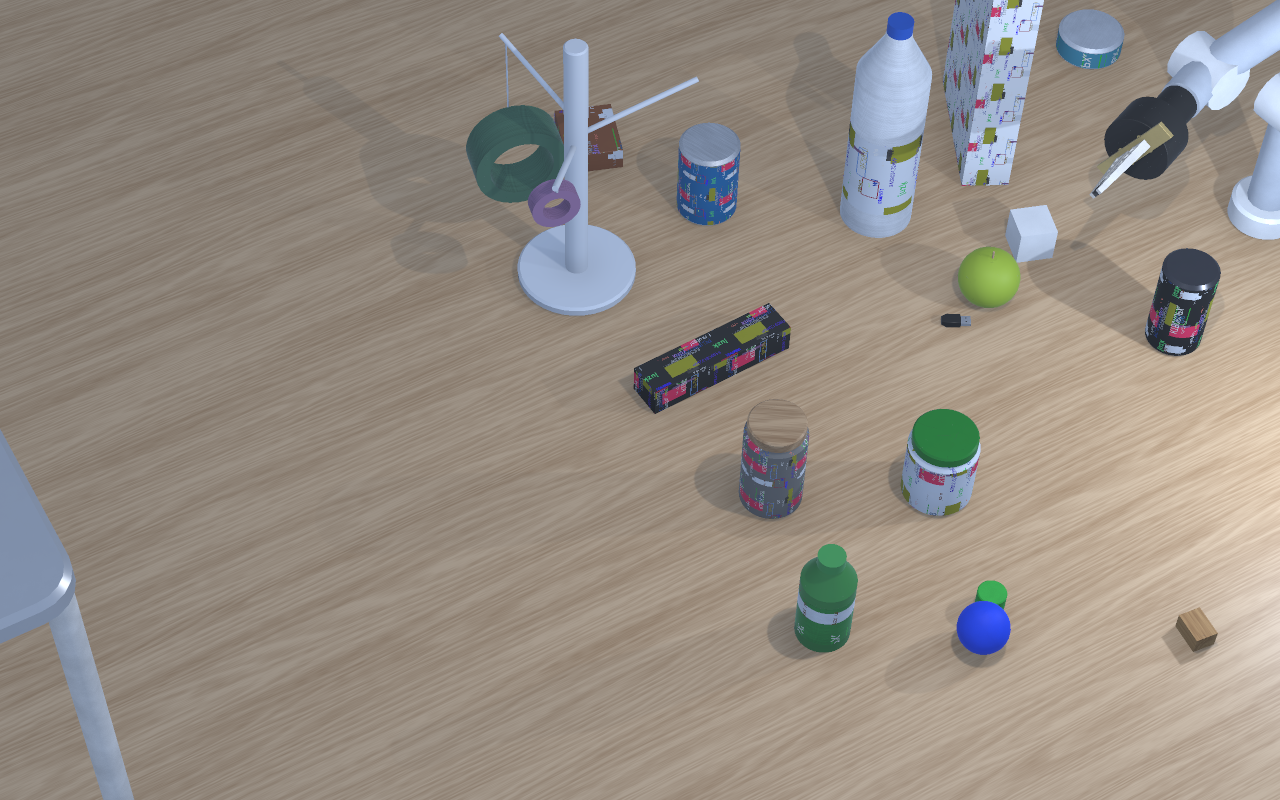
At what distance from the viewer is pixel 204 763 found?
244.8cm

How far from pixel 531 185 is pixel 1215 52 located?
31.86 inches

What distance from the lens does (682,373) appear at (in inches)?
107.76

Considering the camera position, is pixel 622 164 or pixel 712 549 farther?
pixel 622 164

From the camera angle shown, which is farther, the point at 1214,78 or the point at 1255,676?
the point at 1214,78

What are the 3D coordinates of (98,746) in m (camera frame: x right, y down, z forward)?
(-0.502, 0.322, 2.229)

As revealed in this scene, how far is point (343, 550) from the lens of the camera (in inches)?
103.14

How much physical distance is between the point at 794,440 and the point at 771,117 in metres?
0.644

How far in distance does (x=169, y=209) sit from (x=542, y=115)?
49.9 centimetres

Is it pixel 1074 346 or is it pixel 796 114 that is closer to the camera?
pixel 1074 346

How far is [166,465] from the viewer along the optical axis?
2.690m

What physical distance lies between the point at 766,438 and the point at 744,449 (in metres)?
0.044

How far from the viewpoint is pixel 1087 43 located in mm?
3107

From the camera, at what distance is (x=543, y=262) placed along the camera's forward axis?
287.6 cm

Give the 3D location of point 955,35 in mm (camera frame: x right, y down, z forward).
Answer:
(395, -456, 3005)

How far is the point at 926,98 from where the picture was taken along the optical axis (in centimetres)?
278.0

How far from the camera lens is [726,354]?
2.756m
